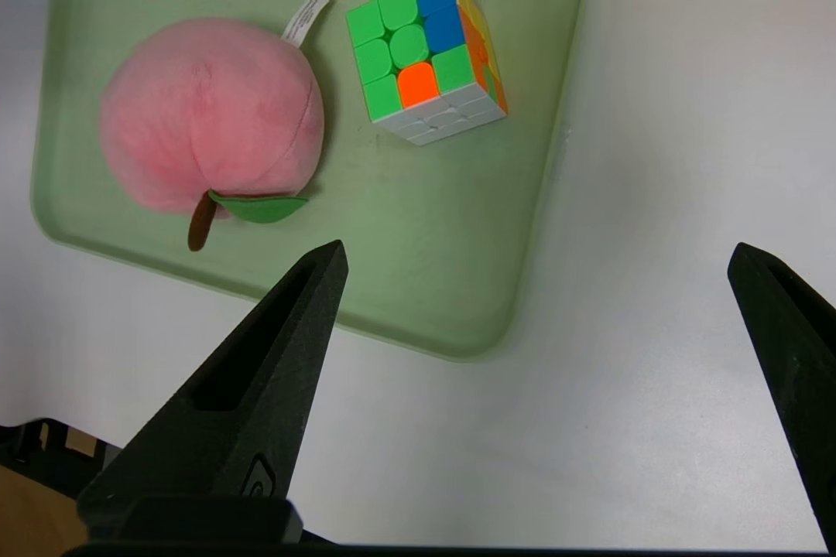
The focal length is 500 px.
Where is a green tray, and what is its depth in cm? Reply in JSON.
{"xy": [428, 207], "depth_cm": 29.2}
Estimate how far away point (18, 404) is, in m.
0.403
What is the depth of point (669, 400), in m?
0.259
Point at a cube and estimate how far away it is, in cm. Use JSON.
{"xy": [421, 41], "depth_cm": 22.8}
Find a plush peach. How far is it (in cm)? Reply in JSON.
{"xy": [211, 103], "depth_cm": 23.7}
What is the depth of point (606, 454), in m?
0.269
